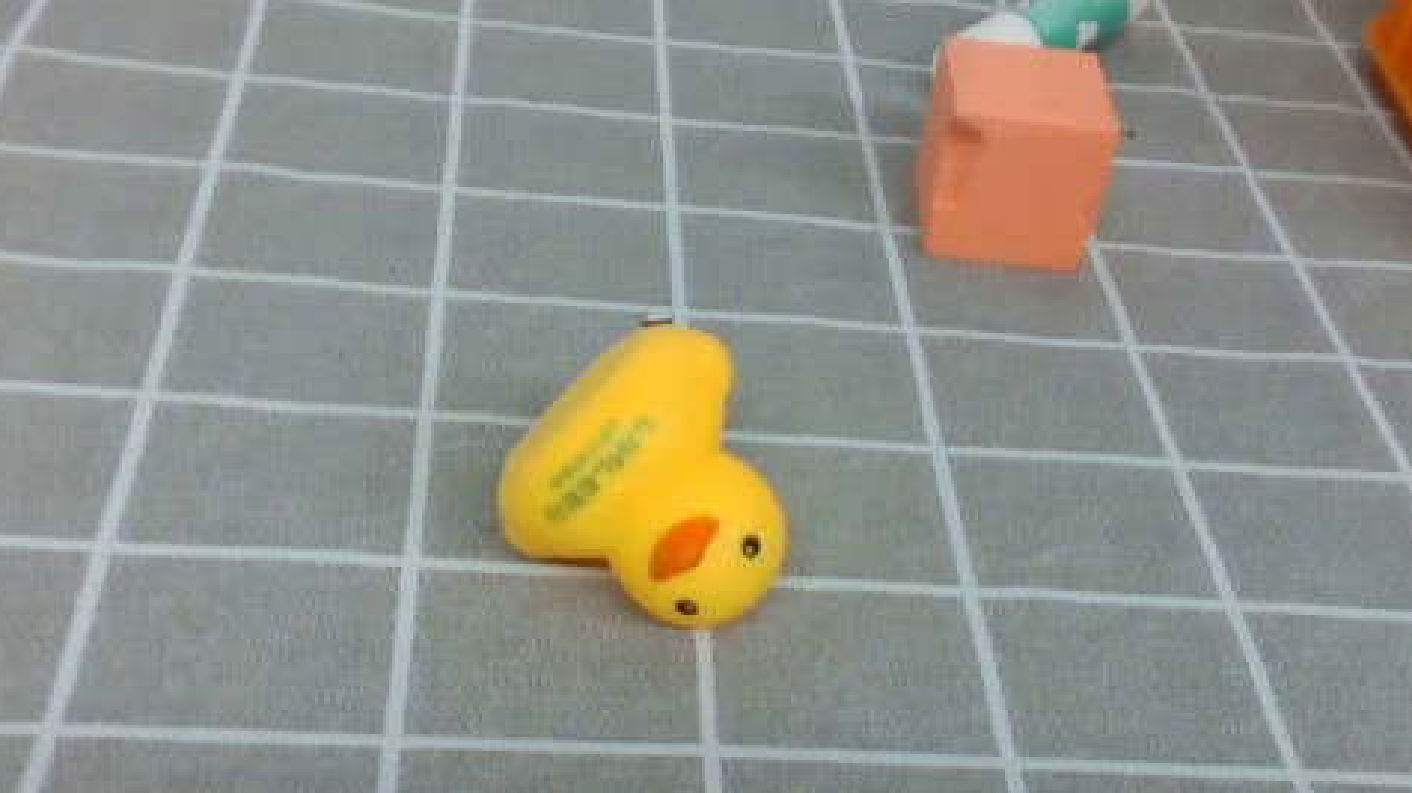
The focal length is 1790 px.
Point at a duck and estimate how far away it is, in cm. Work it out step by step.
Position in the image: (643, 491)
Edges: (547, 410), (787, 527)
Size in the image = √((787 - 547)² + (527 - 410)²) = 267 px
True size ≈ 4.2 cm
Distance = focal length · true size / size in the image = 1790 · 4.2 / 267 = 28.2 cm
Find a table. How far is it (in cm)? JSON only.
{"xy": [200, 767], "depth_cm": 25.7}
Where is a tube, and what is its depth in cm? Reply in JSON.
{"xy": [1074, 4], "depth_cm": 46.7}
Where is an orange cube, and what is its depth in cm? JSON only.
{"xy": [1021, 155], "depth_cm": 37.5}
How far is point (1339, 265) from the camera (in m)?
0.418
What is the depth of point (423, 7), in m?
0.439
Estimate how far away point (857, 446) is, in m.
0.337
